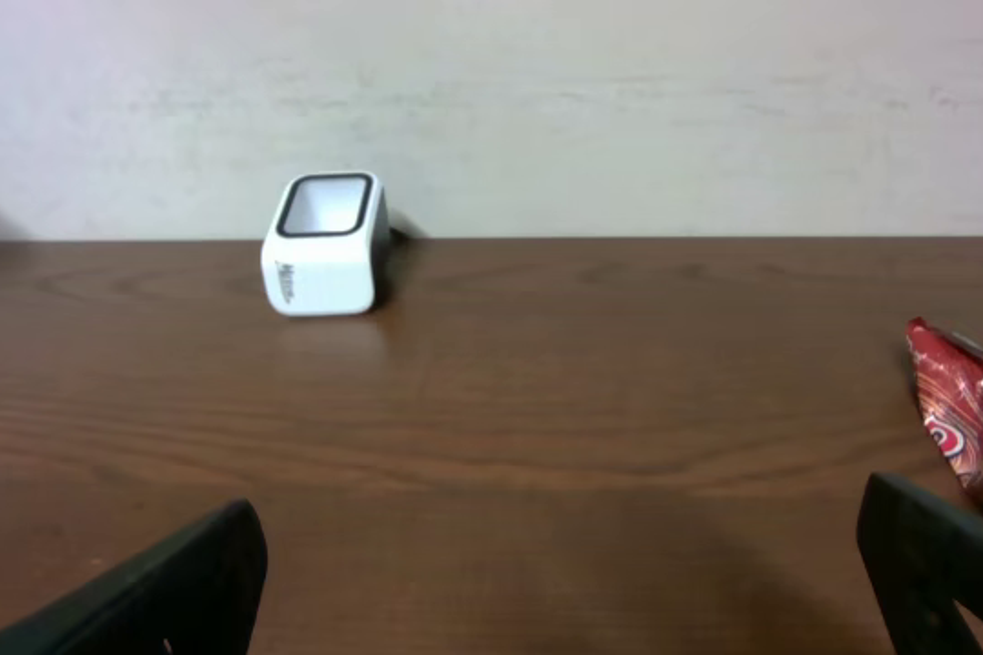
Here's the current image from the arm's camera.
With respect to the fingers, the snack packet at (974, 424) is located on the right.
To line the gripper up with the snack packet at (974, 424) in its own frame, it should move 24.1 cm right and 11.8 cm down.
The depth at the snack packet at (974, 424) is 33.1 cm.
